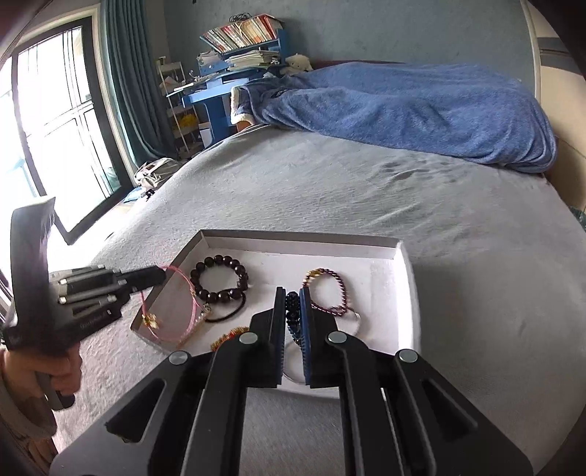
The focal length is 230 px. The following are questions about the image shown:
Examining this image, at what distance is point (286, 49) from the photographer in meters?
1.160

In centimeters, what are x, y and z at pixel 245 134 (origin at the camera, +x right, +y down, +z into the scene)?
(-17.3, -40.7, 78.8)

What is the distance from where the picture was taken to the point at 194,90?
1.283 metres

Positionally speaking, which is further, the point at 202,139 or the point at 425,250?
the point at 202,139

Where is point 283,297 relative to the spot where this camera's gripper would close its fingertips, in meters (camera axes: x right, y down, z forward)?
(-0.004, -0.008, -0.018)

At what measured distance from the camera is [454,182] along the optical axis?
1.405 feet

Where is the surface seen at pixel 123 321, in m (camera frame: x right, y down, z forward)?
(-0.244, 0.119, 0.249)

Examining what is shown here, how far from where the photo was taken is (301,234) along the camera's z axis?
29.3 cm

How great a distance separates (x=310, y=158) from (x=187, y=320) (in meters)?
0.510

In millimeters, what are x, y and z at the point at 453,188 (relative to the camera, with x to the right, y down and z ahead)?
(375, -120, 408)

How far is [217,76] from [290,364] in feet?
5.152

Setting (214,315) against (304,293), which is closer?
(304,293)

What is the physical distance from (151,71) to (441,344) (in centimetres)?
236.2

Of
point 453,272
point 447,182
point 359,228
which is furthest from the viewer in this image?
point 447,182

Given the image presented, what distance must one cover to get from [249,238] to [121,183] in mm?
2058

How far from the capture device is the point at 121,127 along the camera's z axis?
131.9cm

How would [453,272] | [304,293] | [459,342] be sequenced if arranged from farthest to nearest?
[453,272], [459,342], [304,293]

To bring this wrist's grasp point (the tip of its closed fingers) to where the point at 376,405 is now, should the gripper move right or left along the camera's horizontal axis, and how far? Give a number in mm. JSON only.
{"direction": "right", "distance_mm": 23}

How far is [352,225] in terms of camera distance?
1.166 feet

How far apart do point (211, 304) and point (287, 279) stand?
102mm

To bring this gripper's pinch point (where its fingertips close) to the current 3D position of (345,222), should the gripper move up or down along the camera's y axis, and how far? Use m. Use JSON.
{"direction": "up", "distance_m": 0.066}

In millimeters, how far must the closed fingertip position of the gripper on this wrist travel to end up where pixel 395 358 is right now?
73

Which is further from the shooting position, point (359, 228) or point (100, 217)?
point (100, 217)

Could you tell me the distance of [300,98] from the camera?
0.800 meters

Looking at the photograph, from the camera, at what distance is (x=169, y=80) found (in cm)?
146.0

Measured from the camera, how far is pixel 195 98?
1.313 meters

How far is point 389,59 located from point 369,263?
5.057 ft
